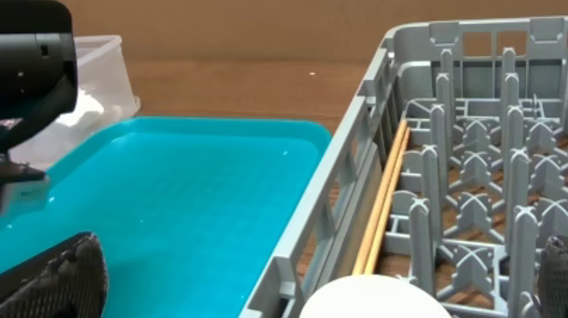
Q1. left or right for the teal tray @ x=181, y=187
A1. left

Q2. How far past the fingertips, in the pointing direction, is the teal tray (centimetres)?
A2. 29.5

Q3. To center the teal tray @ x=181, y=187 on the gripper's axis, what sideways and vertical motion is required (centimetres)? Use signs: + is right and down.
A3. [-13.8, 19.9]

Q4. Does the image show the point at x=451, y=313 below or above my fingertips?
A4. below

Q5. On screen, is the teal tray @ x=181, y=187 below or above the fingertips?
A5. above

